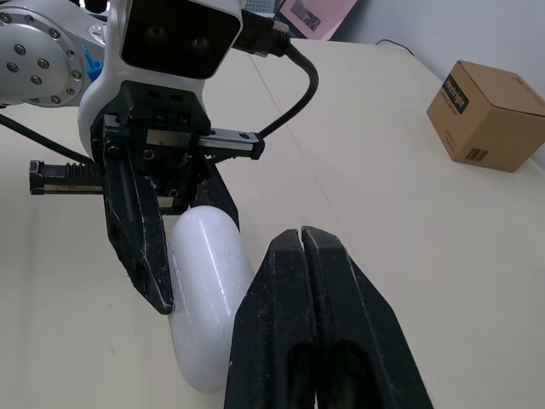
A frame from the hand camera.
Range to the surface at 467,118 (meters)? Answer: 0.471 meters
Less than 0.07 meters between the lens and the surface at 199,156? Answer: Nope
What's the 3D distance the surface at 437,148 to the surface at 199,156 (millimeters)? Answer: 453 millimeters
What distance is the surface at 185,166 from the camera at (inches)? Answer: 6.4 inches
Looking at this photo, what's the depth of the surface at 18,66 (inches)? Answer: 7.0 inches
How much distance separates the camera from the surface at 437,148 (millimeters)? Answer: 506 millimeters
